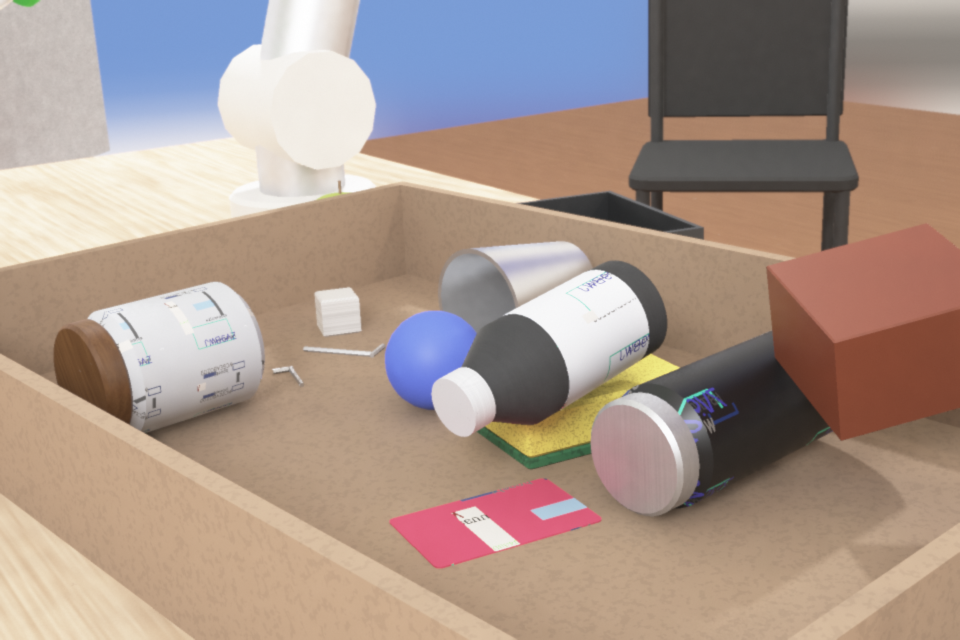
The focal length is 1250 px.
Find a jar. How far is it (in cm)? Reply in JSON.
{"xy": [164, 356], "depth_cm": 67.3}
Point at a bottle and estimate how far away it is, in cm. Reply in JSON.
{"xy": [554, 350], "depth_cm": 59.3}
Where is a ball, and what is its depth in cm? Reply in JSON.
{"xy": [426, 354], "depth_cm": 68.7}
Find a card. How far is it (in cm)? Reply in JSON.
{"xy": [493, 522], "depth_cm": 58.1}
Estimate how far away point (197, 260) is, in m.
0.865
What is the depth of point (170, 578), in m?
0.507
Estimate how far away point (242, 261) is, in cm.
88.9
